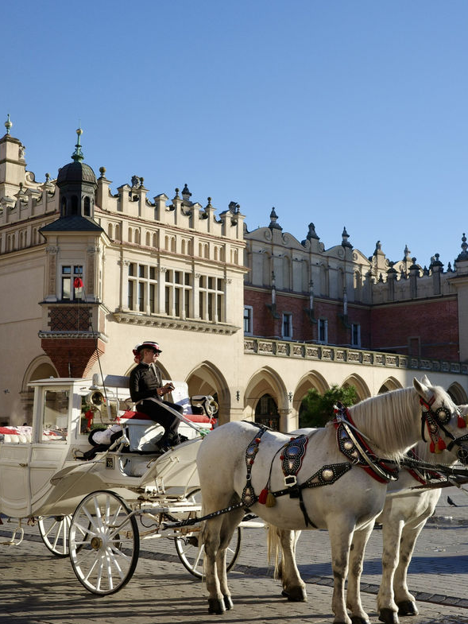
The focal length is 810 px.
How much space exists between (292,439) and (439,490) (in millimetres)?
1456

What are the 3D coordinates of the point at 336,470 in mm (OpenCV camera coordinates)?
(764, 1179, 6073)

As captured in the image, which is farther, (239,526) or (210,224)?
(210,224)

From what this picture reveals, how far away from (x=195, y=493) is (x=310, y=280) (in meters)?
33.1

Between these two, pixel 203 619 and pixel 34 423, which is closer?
pixel 203 619

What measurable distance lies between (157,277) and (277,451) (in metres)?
25.0

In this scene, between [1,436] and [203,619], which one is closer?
[203,619]

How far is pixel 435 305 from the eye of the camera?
44076mm

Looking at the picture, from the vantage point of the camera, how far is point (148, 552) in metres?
10.5

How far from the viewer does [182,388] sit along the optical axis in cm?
927

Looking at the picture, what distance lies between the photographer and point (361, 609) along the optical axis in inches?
241

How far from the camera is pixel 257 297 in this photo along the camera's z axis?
38801 mm

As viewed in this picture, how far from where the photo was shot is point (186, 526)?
7.47m

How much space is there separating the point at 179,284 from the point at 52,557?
73.2ft

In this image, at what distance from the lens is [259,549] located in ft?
35.6

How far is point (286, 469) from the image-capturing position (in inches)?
249

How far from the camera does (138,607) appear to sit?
689 cm

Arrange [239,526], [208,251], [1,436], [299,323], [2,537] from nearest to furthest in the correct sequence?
[239,526], [1,436], [2,537], [208,251], [299,323]

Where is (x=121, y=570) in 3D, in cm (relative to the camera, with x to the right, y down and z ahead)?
(-102, 234, 740)

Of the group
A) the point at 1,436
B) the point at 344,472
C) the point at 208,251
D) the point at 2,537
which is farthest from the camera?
the point at 208,251

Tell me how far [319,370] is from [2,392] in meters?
13.5

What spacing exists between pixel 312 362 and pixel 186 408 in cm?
2721

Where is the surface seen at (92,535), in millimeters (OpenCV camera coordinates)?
(-1291, 2038, 7457)
